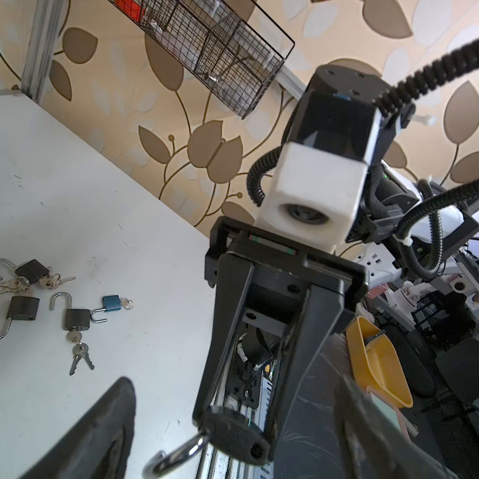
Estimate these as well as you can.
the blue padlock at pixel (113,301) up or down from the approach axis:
down
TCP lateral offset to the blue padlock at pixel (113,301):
left 20 cm
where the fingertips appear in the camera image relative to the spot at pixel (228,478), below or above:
above
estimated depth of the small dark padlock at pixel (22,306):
36 cm
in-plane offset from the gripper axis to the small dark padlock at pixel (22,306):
left 29 cm, down 15 cm
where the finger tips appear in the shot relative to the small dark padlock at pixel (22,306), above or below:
below
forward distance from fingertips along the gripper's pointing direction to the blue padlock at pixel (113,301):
30 cm
